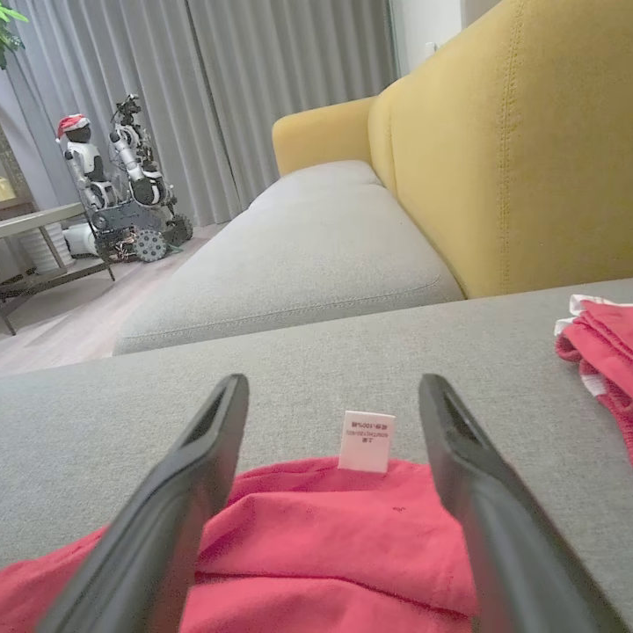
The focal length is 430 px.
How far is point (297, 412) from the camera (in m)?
0.303
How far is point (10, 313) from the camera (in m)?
2.299
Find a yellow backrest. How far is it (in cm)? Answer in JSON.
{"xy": [559, 137], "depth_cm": 47.6}
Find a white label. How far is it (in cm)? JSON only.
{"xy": [367, 427], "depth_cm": 22.6}
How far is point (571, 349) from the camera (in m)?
0.288
